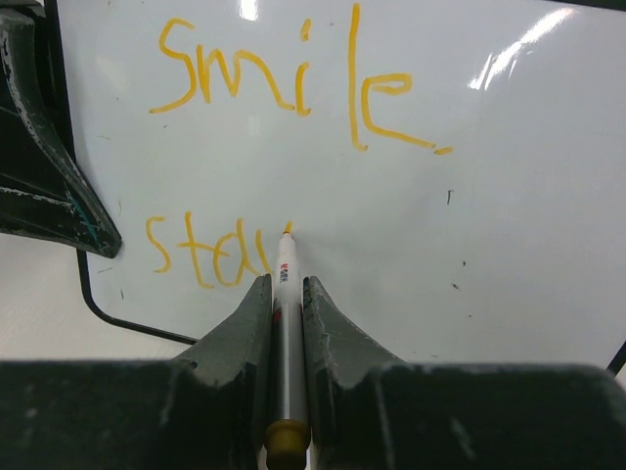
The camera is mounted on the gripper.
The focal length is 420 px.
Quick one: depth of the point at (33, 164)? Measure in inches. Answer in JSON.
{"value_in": 8.7}
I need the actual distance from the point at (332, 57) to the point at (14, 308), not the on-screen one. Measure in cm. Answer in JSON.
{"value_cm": 26.4}
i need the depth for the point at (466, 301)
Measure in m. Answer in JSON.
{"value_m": 0.244}
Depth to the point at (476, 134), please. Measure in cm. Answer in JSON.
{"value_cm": 20.3}
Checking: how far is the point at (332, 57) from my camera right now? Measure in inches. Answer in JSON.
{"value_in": 7.7}
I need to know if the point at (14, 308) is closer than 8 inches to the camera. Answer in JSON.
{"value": false}
